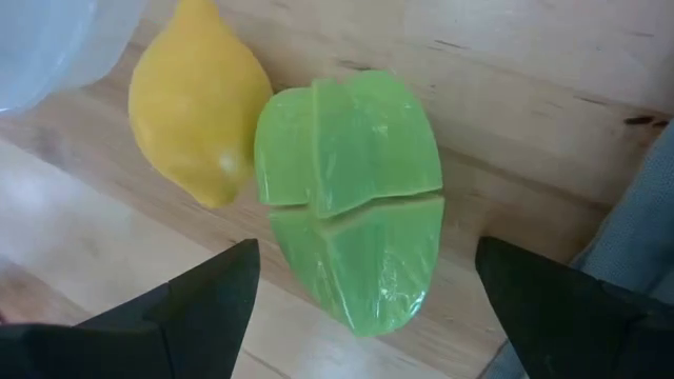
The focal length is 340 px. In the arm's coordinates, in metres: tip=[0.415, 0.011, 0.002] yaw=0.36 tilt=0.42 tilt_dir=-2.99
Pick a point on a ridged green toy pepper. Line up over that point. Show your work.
Ridged green toy pepper: at (353, 195)
Spot straight below the gripper: (372, 249)
Gap right in the picture: about 0.002 m
Gap up in the picture: about 0.025 m
Picture right, in the arm's axes = (cos(yaw), sin(yaw)) = (cos(0.36), sin(0.36)) = (0.936, 0.352)
Picture up, in the arm's axes = (-sin(yaw), cos(yaw)) = (-0.352, 0.936)
Move = gap right * picture right + gap up * picture up = 0.002 * (0.936, 0.352) + 0.025 * (-0.352, 0.936) = (-0.007, 0.024) m
New position = tip + move = (0.415, 0.011) + (-0.007, 0.024) = (0.408, 0.035) m
Distance to move = sqrt((-0.007)^2 + 0.024^2) = 0.025 m
Lined up already (within 0.02 m)? 0.025 >= 0.02, so no
